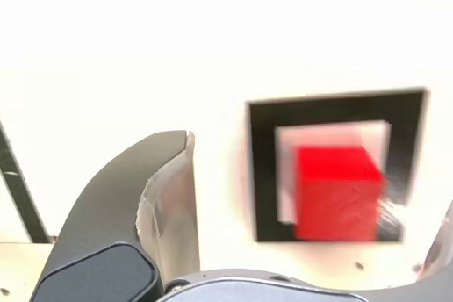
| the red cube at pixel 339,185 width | 4.1cm |
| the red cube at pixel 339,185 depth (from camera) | 17.4cm |
